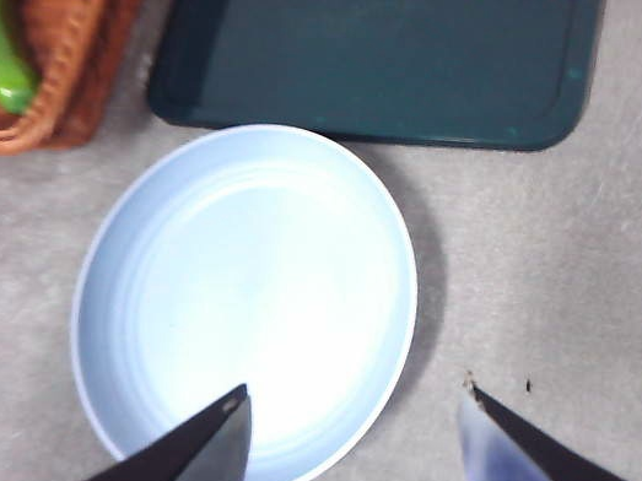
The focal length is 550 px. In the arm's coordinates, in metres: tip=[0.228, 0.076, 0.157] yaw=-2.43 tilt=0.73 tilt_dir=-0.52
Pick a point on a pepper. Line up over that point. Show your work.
Pepper: at (3, 61)
Going straight down, the gripper lands at: (438, 433)
Error right in the image ≈ -0.267 m
Error up in the image ≈ 0.234 m
Image right, in the arm's axes = (cos(yaw), sin(yaw)) = (cos(-2.43), sin(-2.43)) = (-0.757, -0.653)
Image up, in the arm's axes = (-sin(yaw), cos(yaw)) = (0.653, -0.757)
Move = error right × image right + error up × image up = -0.267 × (-0.757, -0.653) + 0.234 × (0.653, -0.757) = (0.355, -0.003) m
New position = tip + move = (0.228, 0.076) + (0.355, -0.003) = (0.583, 0.073) m
Length of the move = √(0.355² + (-0.003)²) = 0.355 m
Lined up already (within 0.02 m)? 0.355 ≥ 0.02, so no
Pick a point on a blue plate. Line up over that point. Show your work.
Blue plate: at (249, 307)
Going straight down, the gripper lands at: (438, 433)
Error right in the image ≈ -0.104 m
Error up in the image ≈ 0.070 m
Image right, in the arm's axes = (cos(yaw), sin(yaw)) = (cos(-2.43), sin(-2.43)) = (-0.757, -0.653)
Image up, in the arm's axes = (-sin(yaw), cos(yaw)) = (0.653, -0.757)
Move = error right × image right + error up × image up = -0.104 × (-0.757, -0.653) + 0.070 × (0.653, -0.757) = (0.124, 0.015) m
New position = tip + move = (0.228, 0.076) + (0.124, 0.015) = (0.352, 0.091) m
Length of the move = √(0.124² + 0.015²) = 0.125 m
Lined up already (within 0.02 m)? 0.125 ≥ 0.02, so no
